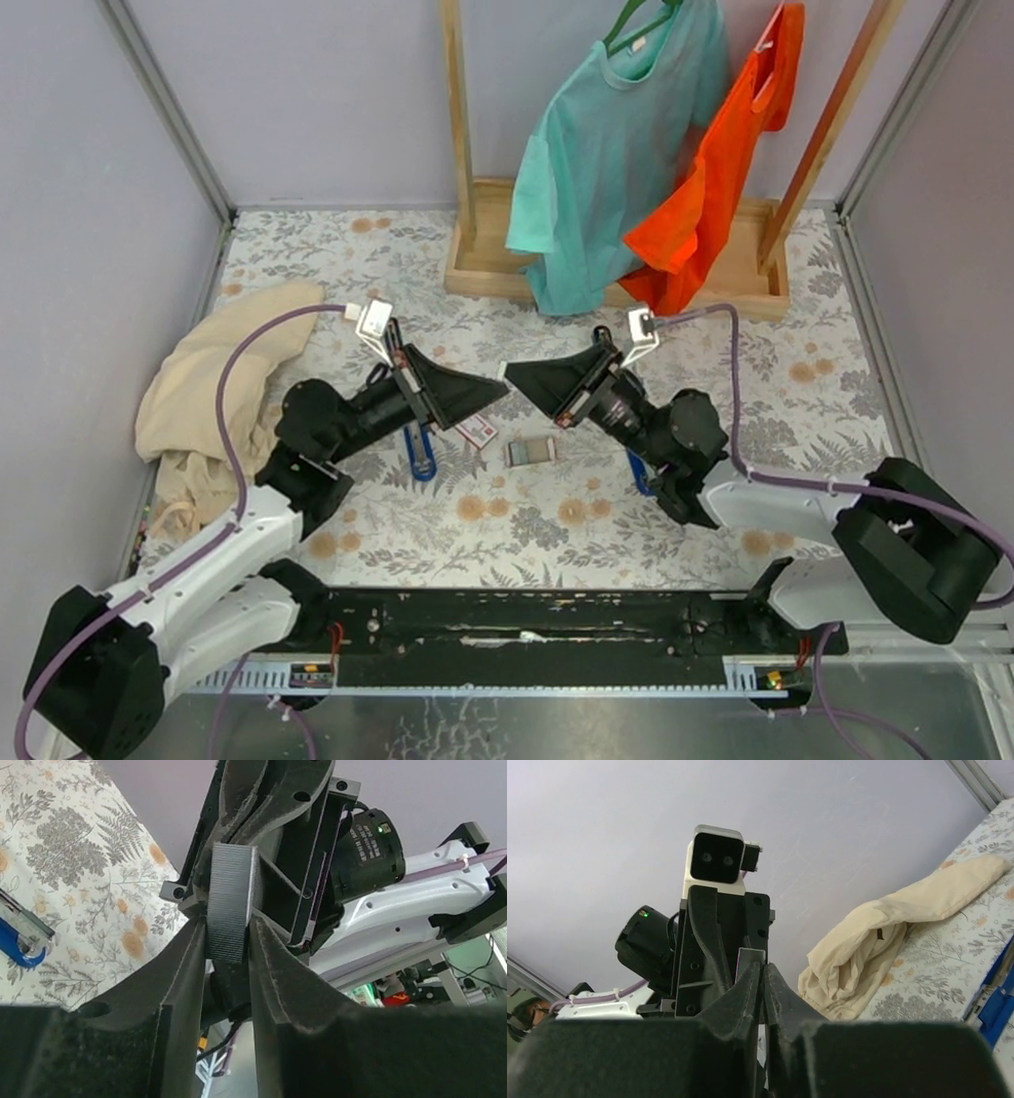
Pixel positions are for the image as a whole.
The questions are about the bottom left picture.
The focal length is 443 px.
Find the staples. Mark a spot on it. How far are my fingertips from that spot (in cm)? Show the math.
Where the fingertips would meet: pixel (227, 922), depth ≈ 14.9 cm
Staples: pixel (231, 898), depth ≈ 13.4 cm
Forward = object depth - fingertip depth = 13.4 - 14.9 = -1.5 cm
Right of the fingertips ≈ 0.1 cm
Down from the fingertips ≈ -0.9 cm
Straight-line distance = sqrt(forward^2 + right^2 + down^2) = sqrt((-1.5)^2 + 0.1^2 + (-0.9)^2) = 1.8 cm
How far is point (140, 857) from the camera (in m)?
0.70
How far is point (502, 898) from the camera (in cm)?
41.5
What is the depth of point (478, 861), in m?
0.42
